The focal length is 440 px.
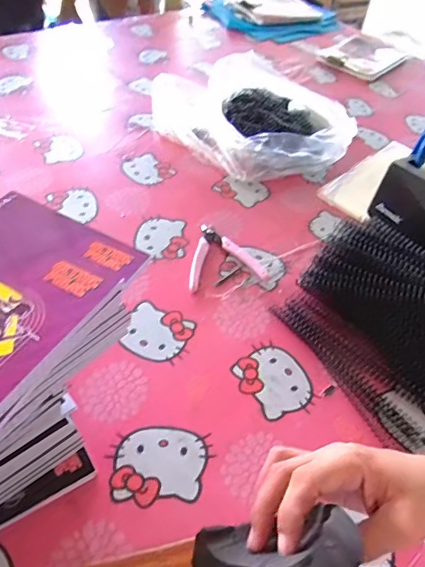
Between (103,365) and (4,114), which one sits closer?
(103,365)

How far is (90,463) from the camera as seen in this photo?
1.293 ft

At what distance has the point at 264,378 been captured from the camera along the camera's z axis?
0.473 meters

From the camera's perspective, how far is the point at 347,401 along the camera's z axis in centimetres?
46.3

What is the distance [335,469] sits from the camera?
0.262 meters

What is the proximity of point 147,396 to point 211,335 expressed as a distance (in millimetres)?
100

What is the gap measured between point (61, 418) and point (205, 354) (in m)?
0.169

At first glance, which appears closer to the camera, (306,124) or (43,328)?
(43,328)

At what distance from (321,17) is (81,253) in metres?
1.219

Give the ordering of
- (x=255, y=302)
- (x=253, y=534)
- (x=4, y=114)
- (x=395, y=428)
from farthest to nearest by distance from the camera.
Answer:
1. (x=4, y=114)
2. (x=255, y=302)
3. (x=395, y=428)
4. (x=253, y=534)

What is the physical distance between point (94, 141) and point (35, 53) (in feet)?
1.227

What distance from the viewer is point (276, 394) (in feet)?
1.517

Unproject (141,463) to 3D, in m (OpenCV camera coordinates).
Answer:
(-0.065, 0.164, 0.403)

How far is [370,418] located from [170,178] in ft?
1.484

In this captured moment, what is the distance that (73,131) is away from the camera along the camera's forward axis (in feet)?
2.503

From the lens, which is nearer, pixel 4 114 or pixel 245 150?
pixel 245 150

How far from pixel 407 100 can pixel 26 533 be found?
1.021 m

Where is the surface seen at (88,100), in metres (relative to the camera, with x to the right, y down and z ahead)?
(-0.236, -0.349, 0.838)

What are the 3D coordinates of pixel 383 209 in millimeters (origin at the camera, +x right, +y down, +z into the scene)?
(246, -107, 635)

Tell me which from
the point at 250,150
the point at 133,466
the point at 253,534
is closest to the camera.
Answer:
the point at 253,534

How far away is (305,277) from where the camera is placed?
52.6 centimetres

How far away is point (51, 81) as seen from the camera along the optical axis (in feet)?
2.887

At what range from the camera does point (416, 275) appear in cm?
48.8
